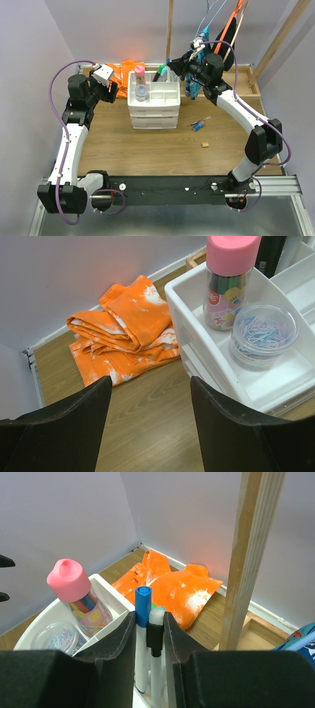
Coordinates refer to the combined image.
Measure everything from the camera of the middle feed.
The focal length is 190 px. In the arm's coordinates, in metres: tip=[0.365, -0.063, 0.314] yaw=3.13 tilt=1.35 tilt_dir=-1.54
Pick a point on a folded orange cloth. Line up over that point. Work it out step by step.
Folded orange cloth: at (123, 334)
Going straight down, the gripper lands at: (185, 426)
Offset right in the image ~ -0.125 m
Offset up in the image ~ 0.203 m
Image right, in the arm's axes = (cos(yaw), sin(yaw)) = (cos(3.13), sin(3.13)) = (-1.000, 0.012)
Image up, in the arm's axes = (-sin(yaw), cos(yaw)) = (-0.012, -1.000)
Move = offset right * image right + offset up * image up = -0.125 * (-1.000, 0.012) + 0.203 * (-0.012, -1.000) = (0.123, -0.205) m
Target = tip + move = (0.365, -0.063) + (0.123, -0.205) = (0.488, -0.268) m
Length of the move = sqrt(0.123**2 + (-0.205)**2) = 0.239 m
Already lined up (within 0.02 m)? 0.239 >= 0.02, so no
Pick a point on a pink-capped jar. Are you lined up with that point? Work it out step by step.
Pink-capped jar: at (229, 280)
Going straight down, the gripper lands at: (185, 426)
Offset right in the image ~ 0.073 m
Offset up in the image ~ 0.089 m
Image right, in the arm's axes = (cos(yaw), sin(yaw)) = (cos(3.13), sin(3.13)) = (-1.000, 0.012)
Image up, in the arm's axes = (-sin(yaw), cos(yaw)) = (-0.012, -1.000)
Move = offset right * image right + offset up * image up = 0.073 * (-1.000, 0.012) + 0.089 * (-0.012, -1.000) = (-0.074, -0.088) m
Target = tip + move = (0.365, -0.063) + (-0.074, -0.088) = (0.291, -0.151) m
Length of the move = sqrt((-0.074)**2 + (-0.088)**2) = 0.115 m
Lined up (within 0.02 m)? 0.115 >= 0.02, so no
